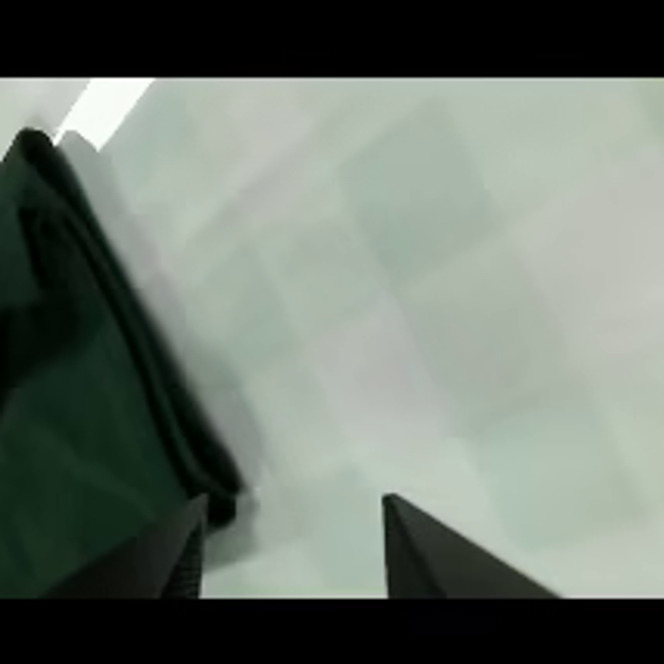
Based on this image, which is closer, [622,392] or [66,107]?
[622,392]

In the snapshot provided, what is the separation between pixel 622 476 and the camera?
0.190 meters

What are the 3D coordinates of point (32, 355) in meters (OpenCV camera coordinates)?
(-0.145, 0.011, 0.337)

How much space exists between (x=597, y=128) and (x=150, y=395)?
0.194 meters

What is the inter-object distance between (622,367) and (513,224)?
46 mm

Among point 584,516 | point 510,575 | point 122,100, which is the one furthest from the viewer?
point 122,100

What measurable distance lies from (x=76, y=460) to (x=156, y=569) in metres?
0.215

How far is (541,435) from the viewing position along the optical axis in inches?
7.91

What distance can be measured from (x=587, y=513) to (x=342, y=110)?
13.5 centimetres

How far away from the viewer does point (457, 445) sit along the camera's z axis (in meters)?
0.217

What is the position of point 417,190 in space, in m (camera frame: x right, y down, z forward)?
(0.024, -0.040, 0.207)

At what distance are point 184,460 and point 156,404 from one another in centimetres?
2.6

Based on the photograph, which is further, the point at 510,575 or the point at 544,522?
the point at 544,522

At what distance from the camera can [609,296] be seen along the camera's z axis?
7.19 inches

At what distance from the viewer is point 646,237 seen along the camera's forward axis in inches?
6.88

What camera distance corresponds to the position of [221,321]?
26.5cm

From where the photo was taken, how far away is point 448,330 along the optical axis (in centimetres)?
21.1

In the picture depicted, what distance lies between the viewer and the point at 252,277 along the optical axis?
0.824 ft

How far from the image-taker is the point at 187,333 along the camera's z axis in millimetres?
278

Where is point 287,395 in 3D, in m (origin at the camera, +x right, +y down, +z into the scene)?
(-0.016, 0.023, 0.253)

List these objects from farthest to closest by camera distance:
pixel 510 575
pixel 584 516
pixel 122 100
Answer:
pixel 122 100 > pixel 584 516 > pixel 510 575

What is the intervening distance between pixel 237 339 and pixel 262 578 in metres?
0.100

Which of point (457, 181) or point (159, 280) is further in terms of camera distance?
point (159, 280)
